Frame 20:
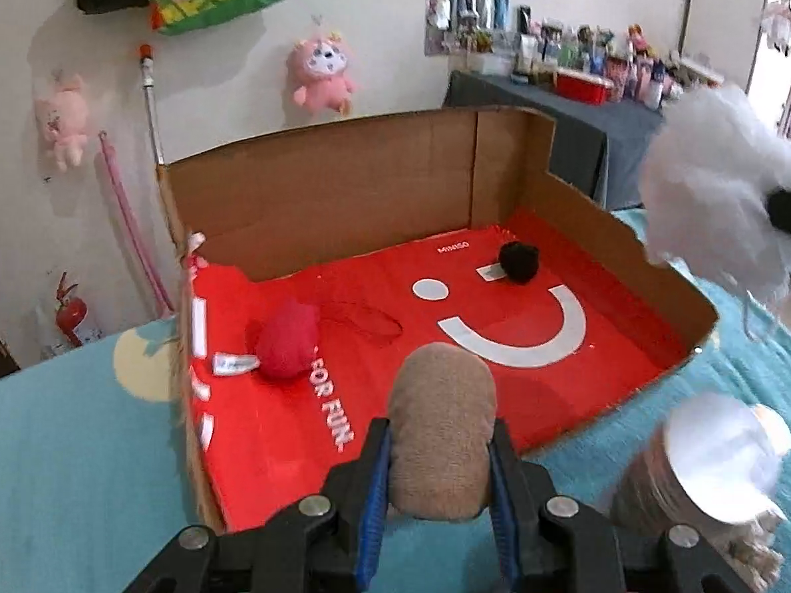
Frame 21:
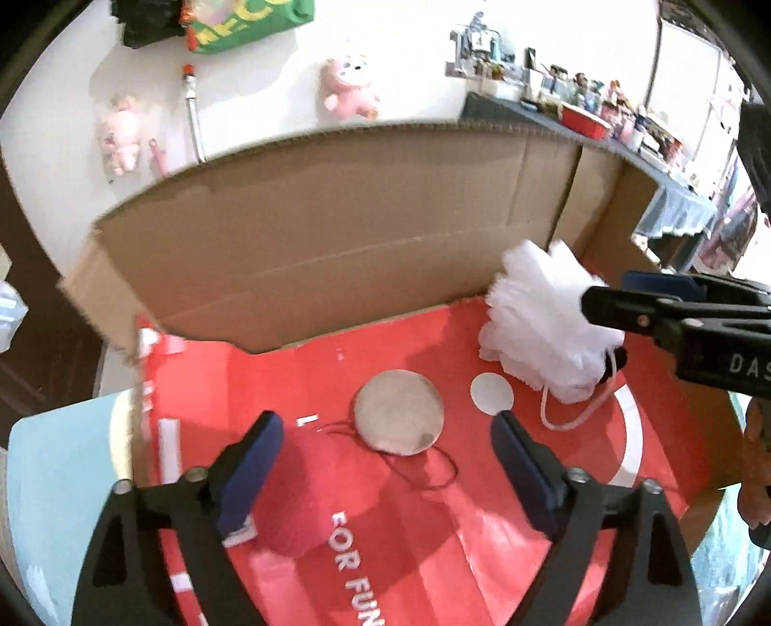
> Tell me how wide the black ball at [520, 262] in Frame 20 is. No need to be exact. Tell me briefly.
The width of the black ball at [520, 262] in Frame 20 is 4 cm.
